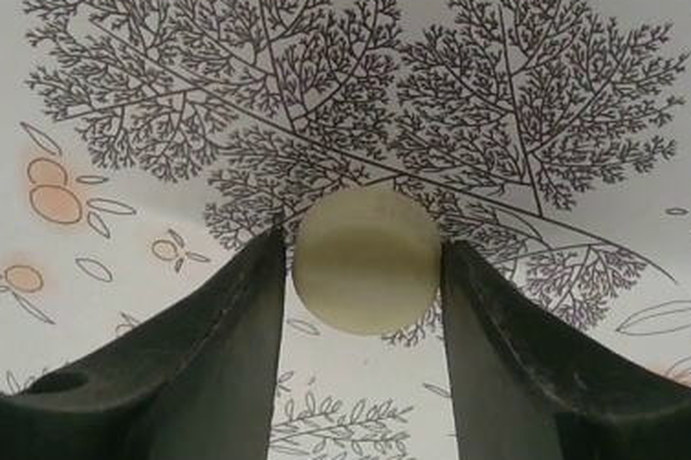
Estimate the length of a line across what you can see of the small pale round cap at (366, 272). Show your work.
Actual size: about 3.1 cm
Opposite edges: (366, 186), (366, 336)
Apparent size = 336 - 186 = 150 px
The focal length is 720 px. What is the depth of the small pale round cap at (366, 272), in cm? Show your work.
Depth = focal length * actual size / apparent size = 720 * 3.1 / 150 = 14.9 cm
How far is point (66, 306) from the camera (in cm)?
16.7
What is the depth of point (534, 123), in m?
0.134
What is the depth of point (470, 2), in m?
0.124
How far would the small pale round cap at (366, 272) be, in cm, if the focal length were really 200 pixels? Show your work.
Depth = focal length * actual size / apparent size = 200 * 3.1 / 150 = 4.1 cm
